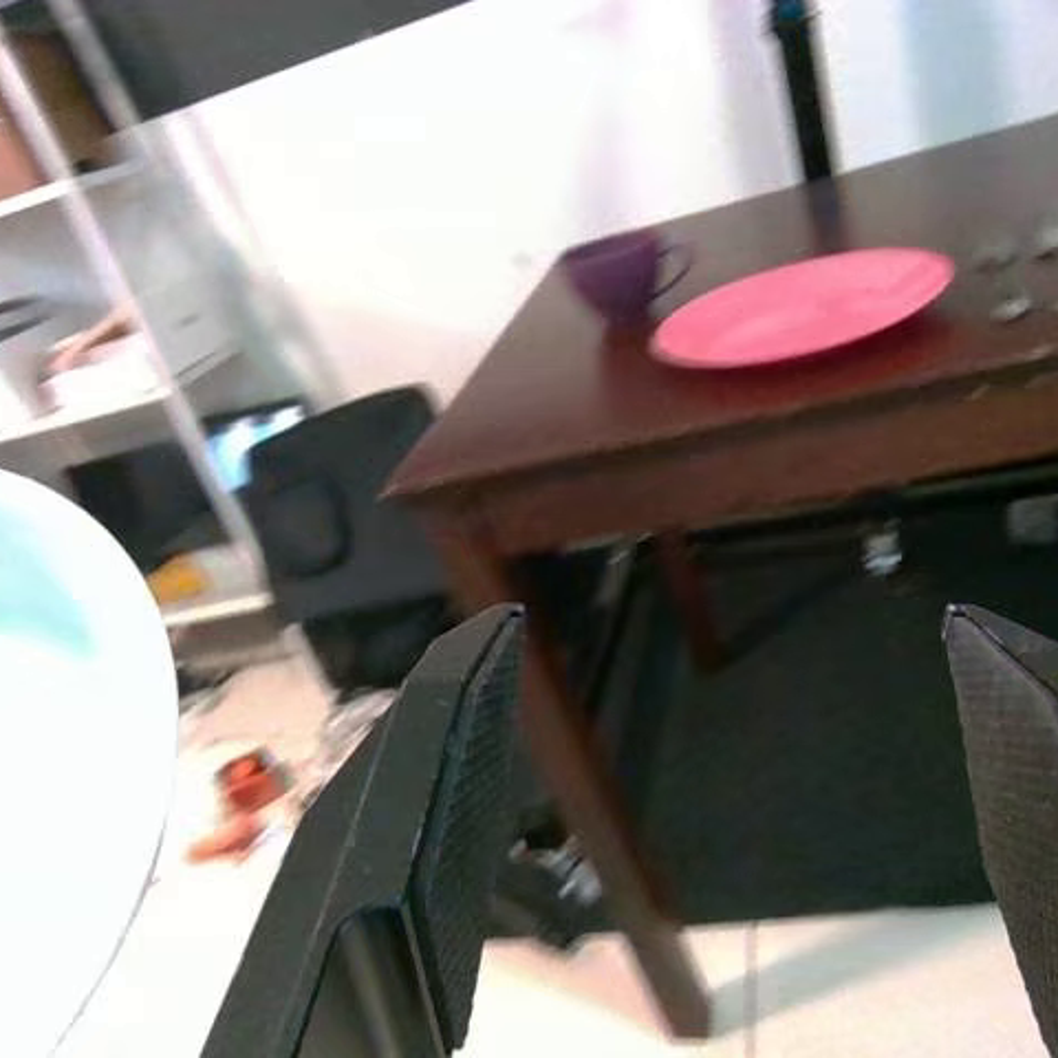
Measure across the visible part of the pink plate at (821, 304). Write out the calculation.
Actual size ~ 20.5 cm
Edge pixels: (654, 348), (952, 270)
Size in pixels = sqrt((952 - 654)**2 + (348 - 270)**2) = 308 px
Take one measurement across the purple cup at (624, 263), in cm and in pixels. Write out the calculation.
Actual size ~ 8.1 cm
Edge pixels: (589, 305), (652, 231)
Size in pixels = sqrt((652 - 589)**2 + (305 - 231)**2) = 97 px
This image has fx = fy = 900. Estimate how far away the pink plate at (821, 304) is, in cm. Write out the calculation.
Distance from the camera = focal length * actual size / size in pixels = 900 * 20.5 / 308 = 59.9 cm
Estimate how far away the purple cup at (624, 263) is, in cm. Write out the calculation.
Distance from the camera = focal length * actual size / size in pixels = 900 * 8.1 / 97 = 75.2 cm
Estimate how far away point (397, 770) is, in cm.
7.8
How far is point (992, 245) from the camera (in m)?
0.647
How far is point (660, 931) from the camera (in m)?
0.787
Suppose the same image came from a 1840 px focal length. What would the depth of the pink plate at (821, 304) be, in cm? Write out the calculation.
Distance from the camera = focal length * actual size / size in pixels = 1840 * 20.5 / 308 = 122.5 cm
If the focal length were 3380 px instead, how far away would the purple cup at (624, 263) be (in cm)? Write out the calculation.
Distance from the camera = focal length * actual size / size in pixels = 3380 * 8.1 / 97 = 282.2 cm
